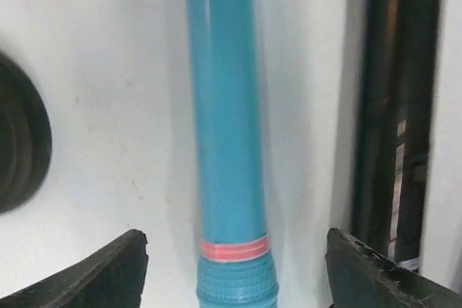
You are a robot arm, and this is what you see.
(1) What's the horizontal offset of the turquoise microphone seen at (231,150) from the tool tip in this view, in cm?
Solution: left: 0.3
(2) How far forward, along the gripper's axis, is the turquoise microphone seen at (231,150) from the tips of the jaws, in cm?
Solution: 6.1
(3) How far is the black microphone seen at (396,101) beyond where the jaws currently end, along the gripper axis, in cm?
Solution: 6.4
